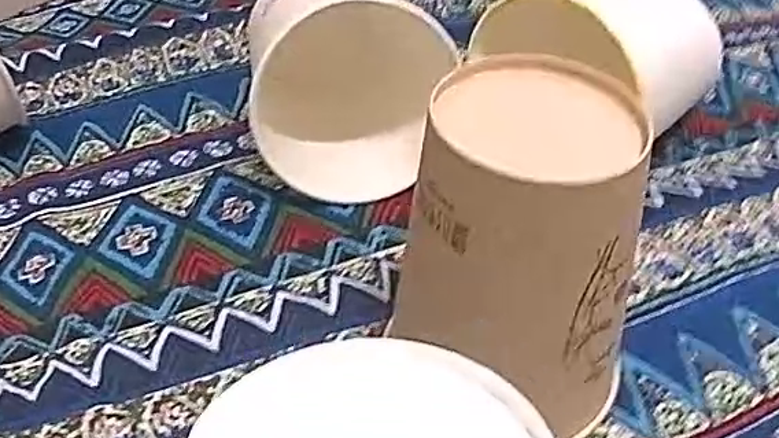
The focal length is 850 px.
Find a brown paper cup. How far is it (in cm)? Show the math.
Pixel: (520, 256)
Edges: (411, 224), (634, 263)
Size in the image = √((634 − 411)² + (263 − 224)²) = 226 px
Physical size ≈ 5.2 cm
Depth = focal length × physical size ÷ size in the image = 850 × 5.2 ÷ 226 = 19.6 cm
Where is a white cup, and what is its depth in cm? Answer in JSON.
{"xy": [657, 39], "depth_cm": 27.9}
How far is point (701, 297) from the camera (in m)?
0.267
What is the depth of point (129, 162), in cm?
32.4
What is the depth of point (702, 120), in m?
0.348
